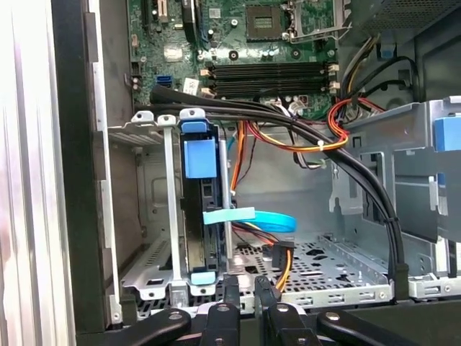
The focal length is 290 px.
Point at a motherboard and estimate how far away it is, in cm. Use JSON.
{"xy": [223, 50], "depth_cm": 33.6}
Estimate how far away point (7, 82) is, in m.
0.173
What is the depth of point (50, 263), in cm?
17.5
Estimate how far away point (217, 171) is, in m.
0.205
